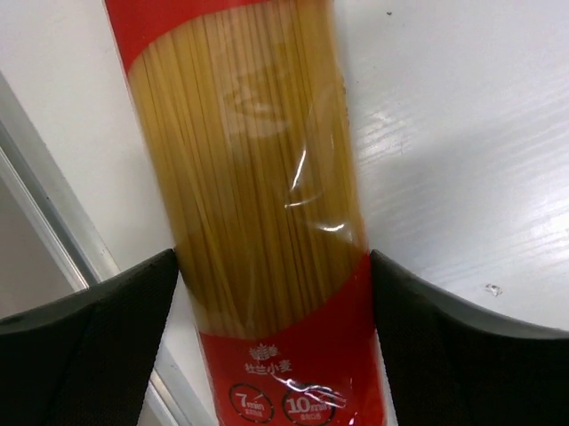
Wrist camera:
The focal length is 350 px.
How far does the spot at (420, 314) lie from the point of view of this shot, in millimetres? Leave out the unit.
=> 90
The spot at (76, 184) — depth, in millimetres? Leave out the unit.
=> 153
Find the distance between the spot at (448, 162) and the camera. Use millimetres. Leave out the unit.
=> 134
Camera-to-spot at (464, 59) range, in millimetres? Leave out the unit.
=> 125
is the spot at (327, 183) further away than 50 millimeters from cam
=> Yes
What depth would a depth sensor at the camera report for the spot at (46, 44), in millimetres? Leave out the unit.
=> 139
